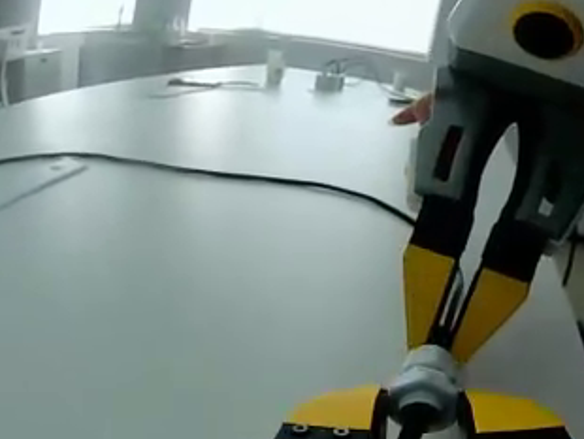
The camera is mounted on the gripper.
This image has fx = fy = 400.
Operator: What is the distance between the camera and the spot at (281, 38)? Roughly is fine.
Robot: 244 centimetres or so.
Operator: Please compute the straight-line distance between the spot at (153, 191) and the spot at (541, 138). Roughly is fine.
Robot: approx 40 centimetres
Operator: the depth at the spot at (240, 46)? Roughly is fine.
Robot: Approximately 256 centimetres.
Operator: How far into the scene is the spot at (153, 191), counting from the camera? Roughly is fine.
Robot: Roughly 44 centimetres from the viewpoint.
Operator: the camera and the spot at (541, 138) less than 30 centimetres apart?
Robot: yes
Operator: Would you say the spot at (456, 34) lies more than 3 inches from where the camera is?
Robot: yes
